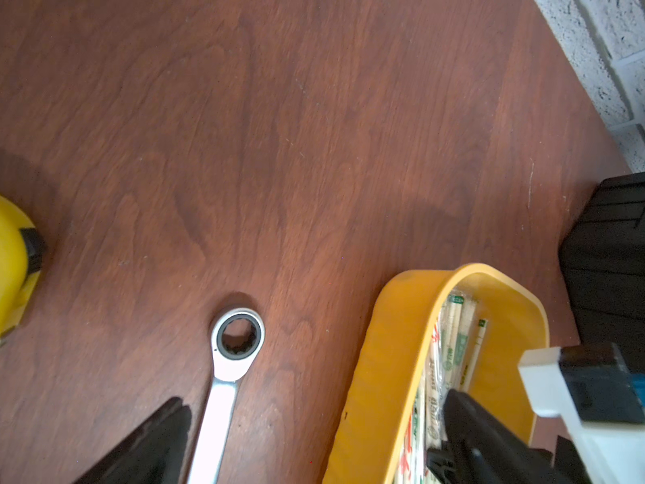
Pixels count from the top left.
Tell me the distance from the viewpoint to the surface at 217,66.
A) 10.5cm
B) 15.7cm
B)

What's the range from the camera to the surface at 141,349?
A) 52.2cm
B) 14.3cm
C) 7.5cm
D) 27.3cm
B)

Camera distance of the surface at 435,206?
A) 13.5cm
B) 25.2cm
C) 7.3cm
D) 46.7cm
B)

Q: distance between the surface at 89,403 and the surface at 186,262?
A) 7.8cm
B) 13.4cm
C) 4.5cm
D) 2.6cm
A)

